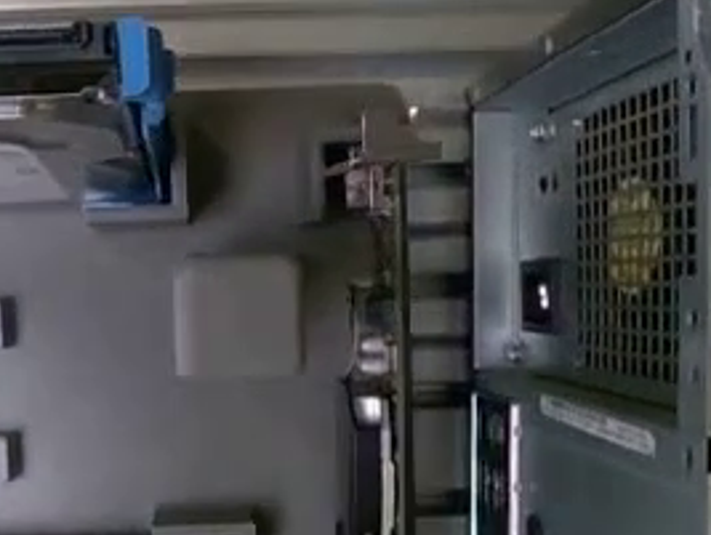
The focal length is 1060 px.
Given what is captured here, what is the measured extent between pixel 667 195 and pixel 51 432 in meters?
0.211

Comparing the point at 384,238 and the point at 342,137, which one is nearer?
the point at 384,238

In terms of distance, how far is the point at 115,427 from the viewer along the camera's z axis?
1.172 ft

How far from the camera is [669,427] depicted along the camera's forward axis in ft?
0.778

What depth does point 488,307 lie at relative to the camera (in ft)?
1.246

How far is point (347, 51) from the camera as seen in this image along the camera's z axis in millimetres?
382

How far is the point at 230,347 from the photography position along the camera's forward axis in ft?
0.760

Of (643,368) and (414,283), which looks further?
(414,283)

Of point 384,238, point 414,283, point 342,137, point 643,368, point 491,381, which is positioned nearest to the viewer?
point 643,368

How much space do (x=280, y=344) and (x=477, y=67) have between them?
0.188 meters

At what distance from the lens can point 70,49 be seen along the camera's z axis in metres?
0.216

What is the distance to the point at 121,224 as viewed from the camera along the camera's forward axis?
0.336 metres

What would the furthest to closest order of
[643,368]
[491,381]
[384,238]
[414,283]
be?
[414,283] → [491,381] → [384,238] → [643,368]

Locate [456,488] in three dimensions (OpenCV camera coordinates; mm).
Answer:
(36, 80, 386)

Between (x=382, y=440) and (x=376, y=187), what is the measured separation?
0.071 m

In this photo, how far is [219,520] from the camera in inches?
13.78

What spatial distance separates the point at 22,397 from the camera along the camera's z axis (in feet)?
1.155

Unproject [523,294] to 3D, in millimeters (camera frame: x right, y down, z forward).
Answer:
(55, 10, 366)

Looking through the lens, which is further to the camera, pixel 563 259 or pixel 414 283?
pixel 414 283

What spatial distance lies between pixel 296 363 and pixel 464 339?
0.531ft

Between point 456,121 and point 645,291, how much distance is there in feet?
0.410

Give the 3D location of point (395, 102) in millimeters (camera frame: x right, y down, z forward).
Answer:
(13, -58, 384)

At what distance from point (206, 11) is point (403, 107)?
0.254ft
